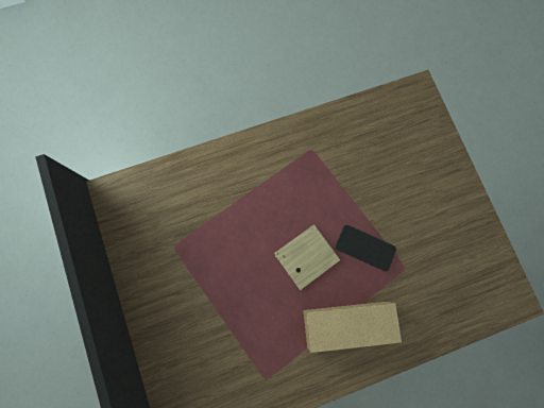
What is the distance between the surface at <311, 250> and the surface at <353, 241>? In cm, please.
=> 11.8 cm
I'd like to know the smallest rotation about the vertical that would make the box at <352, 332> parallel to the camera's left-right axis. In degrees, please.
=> 6°
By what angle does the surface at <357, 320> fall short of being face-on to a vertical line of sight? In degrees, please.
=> 0°
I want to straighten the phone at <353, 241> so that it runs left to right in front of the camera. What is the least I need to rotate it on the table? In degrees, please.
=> 24°
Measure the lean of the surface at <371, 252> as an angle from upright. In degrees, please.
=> 90°
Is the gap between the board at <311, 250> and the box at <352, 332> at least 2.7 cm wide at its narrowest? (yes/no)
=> Yes
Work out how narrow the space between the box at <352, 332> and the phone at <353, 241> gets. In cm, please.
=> 8.0 cm
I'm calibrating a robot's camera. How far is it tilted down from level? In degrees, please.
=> 79°
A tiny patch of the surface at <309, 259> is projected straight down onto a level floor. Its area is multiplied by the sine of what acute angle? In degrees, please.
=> 90°
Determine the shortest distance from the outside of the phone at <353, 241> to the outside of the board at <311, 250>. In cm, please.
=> 1.0 cm
